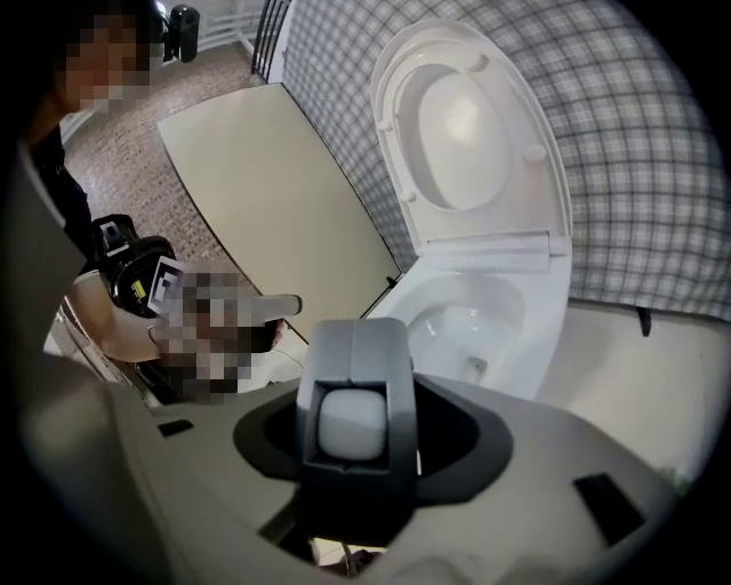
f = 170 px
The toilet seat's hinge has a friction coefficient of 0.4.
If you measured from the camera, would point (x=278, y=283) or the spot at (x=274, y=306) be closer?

the spot at (x=274, y=306)

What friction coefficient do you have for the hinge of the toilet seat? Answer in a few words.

0.4

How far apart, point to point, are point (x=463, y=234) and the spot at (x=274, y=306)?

41.3 cm

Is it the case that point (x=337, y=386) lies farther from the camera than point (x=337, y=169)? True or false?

false

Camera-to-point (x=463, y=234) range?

36.9 cm

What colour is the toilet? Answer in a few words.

White

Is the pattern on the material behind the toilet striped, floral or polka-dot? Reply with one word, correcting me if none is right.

Plaid

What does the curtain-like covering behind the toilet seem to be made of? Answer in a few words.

Checked fabric

